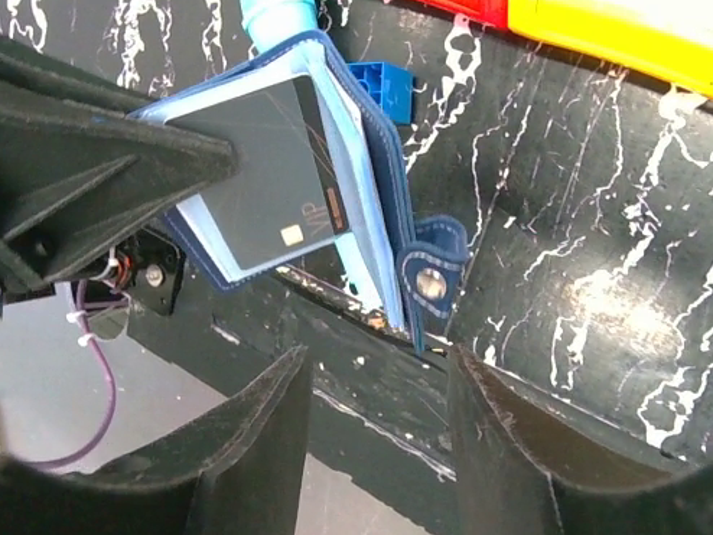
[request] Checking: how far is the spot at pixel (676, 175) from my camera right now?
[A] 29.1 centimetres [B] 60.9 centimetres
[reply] A
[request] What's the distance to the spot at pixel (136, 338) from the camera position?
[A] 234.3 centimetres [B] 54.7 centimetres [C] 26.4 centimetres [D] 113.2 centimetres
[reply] B
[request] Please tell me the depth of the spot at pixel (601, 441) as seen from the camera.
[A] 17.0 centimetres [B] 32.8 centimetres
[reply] B
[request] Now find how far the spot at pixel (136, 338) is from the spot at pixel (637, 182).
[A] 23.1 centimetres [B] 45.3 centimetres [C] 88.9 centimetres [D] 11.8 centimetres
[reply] B
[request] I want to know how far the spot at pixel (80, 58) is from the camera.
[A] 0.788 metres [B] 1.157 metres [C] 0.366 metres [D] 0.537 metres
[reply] D
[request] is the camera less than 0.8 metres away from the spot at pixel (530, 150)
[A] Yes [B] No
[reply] A
